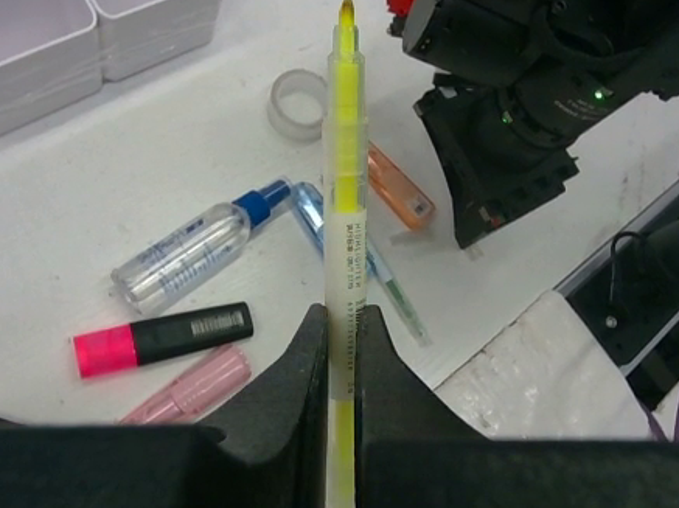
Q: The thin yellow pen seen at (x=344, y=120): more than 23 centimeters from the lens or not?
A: No.
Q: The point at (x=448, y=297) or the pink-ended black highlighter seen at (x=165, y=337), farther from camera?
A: point at (x=448, y=297)
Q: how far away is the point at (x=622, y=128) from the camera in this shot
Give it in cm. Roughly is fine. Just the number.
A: 56
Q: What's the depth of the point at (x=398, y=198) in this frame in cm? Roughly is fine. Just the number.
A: 46
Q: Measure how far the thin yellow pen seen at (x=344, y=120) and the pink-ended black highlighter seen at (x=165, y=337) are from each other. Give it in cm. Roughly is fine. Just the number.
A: 28
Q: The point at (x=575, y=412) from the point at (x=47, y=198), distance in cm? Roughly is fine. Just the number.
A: 40
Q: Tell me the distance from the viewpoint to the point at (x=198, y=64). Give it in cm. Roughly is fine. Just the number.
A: 46
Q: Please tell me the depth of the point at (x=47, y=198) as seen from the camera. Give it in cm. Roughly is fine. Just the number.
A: 40
